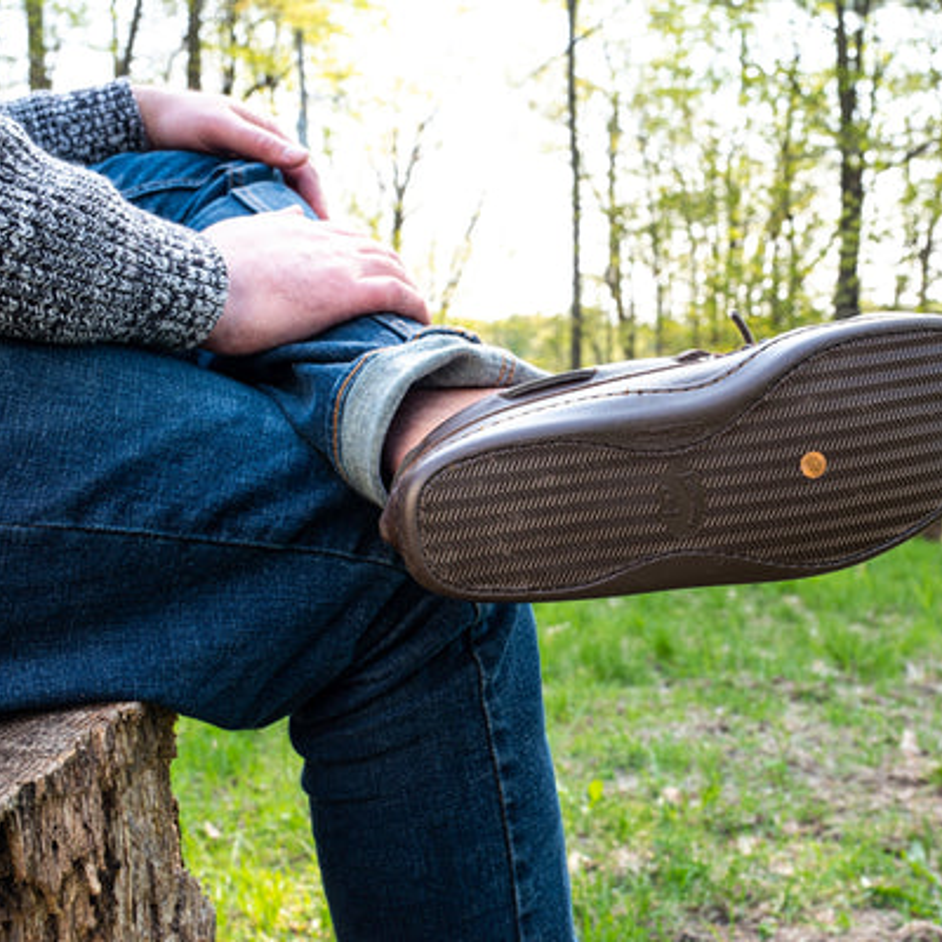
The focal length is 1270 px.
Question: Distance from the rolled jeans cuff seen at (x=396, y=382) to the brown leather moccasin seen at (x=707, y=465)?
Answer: 14.6 centimeters

